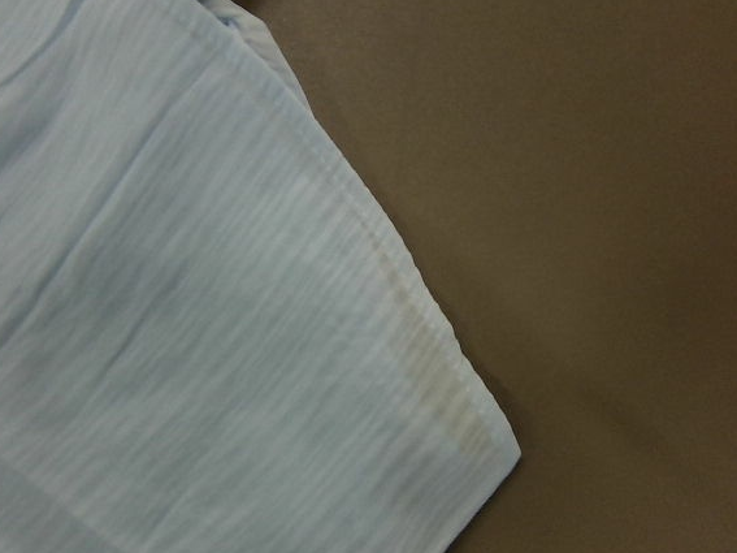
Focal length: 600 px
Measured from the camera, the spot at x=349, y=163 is 192 millimetres away.
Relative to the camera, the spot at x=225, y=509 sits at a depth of 182 millimetres.
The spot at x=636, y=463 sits 175 millimetres from the camera.
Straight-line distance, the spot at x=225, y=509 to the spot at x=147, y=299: 70 millimetres.
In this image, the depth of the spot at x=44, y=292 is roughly 195 millimetres.
